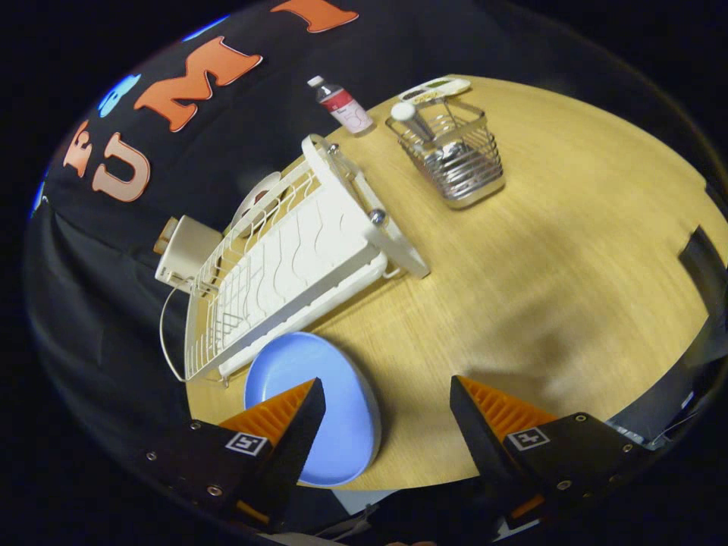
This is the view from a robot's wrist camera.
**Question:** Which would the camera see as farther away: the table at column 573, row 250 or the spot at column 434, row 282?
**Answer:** The spot at column 434, row 282

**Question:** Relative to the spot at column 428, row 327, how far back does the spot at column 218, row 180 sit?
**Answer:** 44.7 cm

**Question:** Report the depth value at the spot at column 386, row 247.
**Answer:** 16.7 cm

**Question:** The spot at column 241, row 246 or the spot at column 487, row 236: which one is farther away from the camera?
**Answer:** The spot at column 241, row 246

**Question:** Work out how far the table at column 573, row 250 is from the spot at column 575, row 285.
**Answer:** 3.5 cm

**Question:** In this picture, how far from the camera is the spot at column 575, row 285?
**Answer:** 13.6 cm

